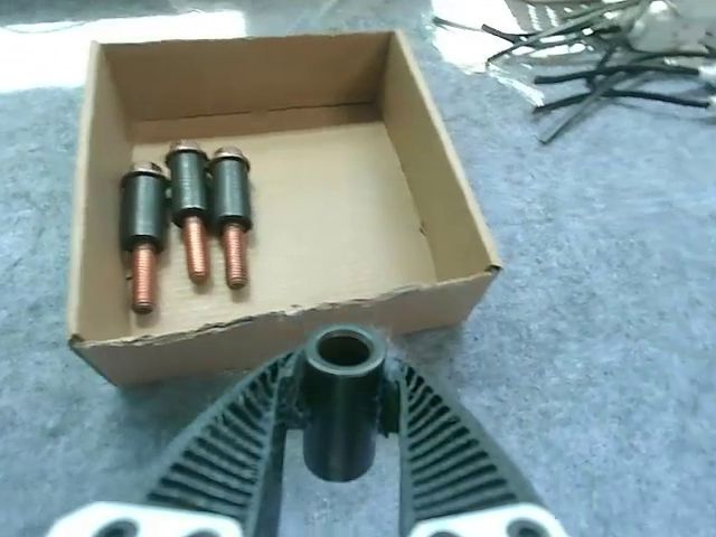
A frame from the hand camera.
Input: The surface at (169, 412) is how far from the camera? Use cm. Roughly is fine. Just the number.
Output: 20
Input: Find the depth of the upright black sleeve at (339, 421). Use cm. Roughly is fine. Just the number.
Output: 11
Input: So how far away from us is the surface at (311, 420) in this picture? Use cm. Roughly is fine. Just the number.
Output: 12
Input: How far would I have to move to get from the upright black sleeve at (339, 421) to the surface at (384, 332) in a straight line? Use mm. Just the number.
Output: 105
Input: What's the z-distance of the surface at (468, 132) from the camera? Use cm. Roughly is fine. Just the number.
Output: 30
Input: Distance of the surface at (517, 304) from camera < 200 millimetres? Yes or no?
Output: No
